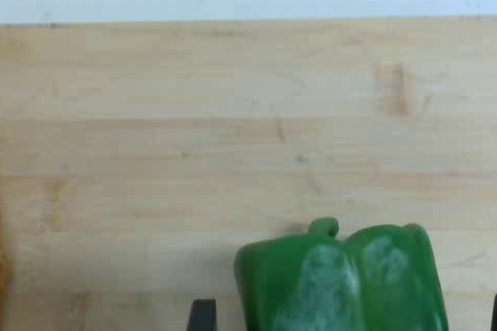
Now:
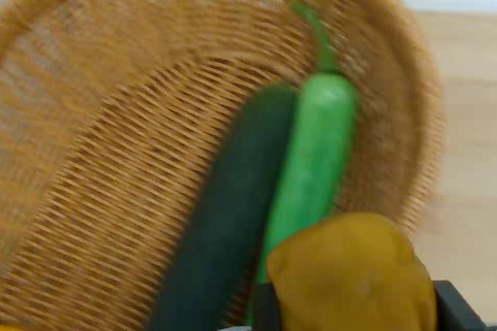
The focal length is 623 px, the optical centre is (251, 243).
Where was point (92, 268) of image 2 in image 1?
out of view
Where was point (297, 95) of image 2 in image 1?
out of view
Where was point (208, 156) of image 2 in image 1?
out of view
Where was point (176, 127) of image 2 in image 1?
out of view
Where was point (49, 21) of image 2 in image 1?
out of view
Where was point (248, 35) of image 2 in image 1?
out of view
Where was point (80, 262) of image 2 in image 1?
out of view
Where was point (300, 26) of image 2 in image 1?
out of view
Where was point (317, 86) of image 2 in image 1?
out of view
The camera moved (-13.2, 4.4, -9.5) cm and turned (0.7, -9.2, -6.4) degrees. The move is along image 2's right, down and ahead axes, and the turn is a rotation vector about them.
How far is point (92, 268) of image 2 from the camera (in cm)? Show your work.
Match in image 1: out of view, so can't triangulate
Depth: about 37.0 cm
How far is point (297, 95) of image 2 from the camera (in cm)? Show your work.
Match in image 1: out of view, so can't triangulate
Depth: about 34.3 cm
